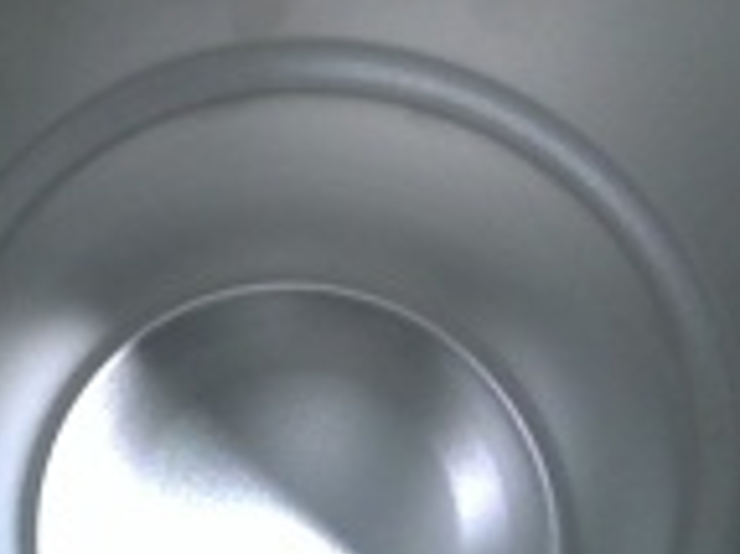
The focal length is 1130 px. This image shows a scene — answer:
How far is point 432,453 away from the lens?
0.430 ft

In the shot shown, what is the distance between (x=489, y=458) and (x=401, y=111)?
0.128 ft

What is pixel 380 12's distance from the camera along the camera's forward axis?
117 millimetres

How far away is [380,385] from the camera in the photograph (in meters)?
0.136

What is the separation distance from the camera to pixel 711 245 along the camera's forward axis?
0.335 ft

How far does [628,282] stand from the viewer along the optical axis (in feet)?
0.374

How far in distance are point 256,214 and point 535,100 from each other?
36mm

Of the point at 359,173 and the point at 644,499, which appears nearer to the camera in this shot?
the point at 644,499

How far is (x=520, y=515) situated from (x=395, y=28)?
0.171 feet

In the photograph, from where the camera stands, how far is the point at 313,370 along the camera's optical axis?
13.7cm

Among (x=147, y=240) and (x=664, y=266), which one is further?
(x=147, y=240)

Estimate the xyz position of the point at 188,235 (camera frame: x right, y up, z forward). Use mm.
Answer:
(-22, 5, 132)

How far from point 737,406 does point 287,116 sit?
5.6 centimetres

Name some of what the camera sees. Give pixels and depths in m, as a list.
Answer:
- cup (364, 225): 0.135 m

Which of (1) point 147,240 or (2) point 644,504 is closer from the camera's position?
(2) point 644,504

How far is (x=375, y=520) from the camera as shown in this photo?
4.93 inches

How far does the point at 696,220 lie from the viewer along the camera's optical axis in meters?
0.103

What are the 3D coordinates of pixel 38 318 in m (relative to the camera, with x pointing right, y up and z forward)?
(-0.035, -0.004, 0.118)
